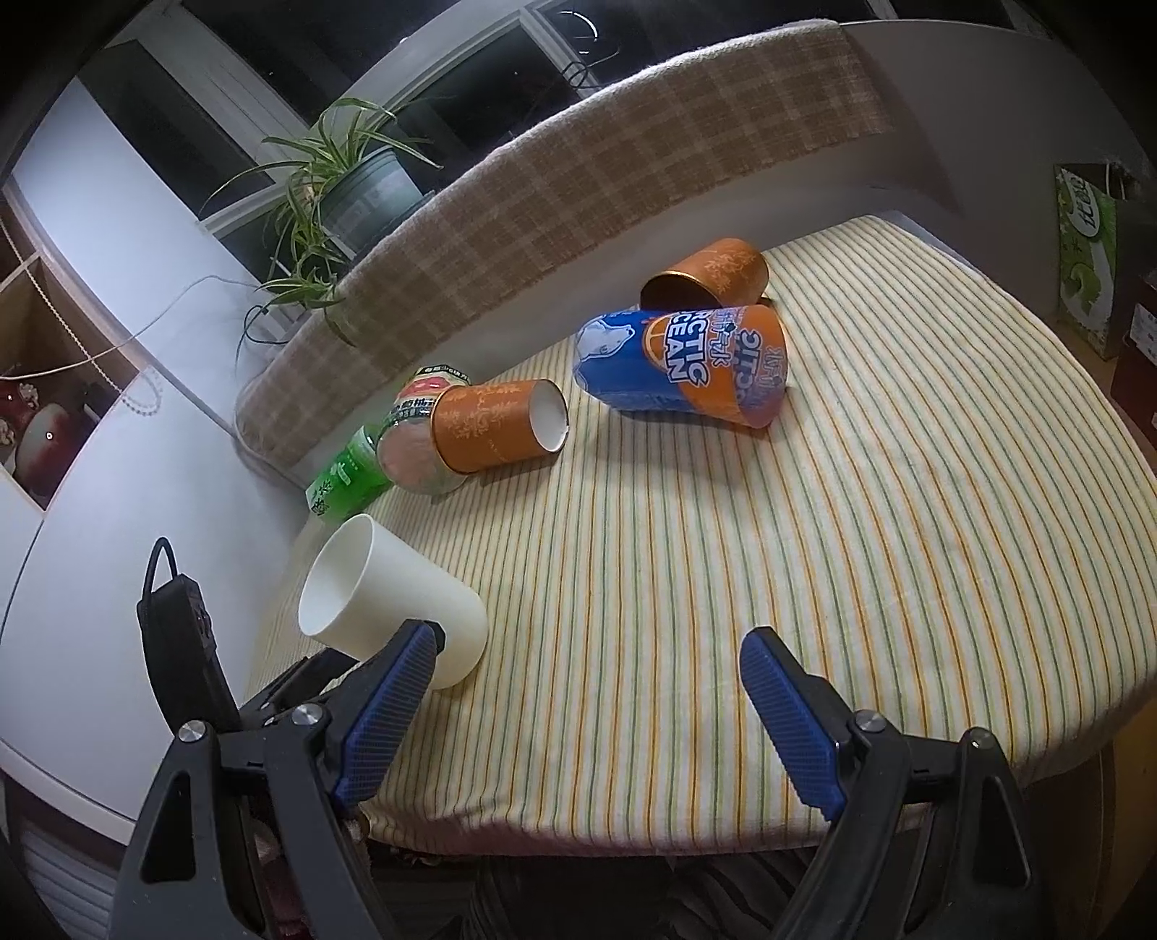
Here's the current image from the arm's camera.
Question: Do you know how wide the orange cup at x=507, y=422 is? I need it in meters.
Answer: Something like 0.057 m.

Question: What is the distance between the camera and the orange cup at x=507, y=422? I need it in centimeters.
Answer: 29.2 cm.

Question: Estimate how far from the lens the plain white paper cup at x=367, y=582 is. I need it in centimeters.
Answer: The depth is 19.0 cm.

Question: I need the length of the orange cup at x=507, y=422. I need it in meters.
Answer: About 0.100 m.

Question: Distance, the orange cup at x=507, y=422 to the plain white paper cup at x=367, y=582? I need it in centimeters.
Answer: I'd say 14.7 cm.

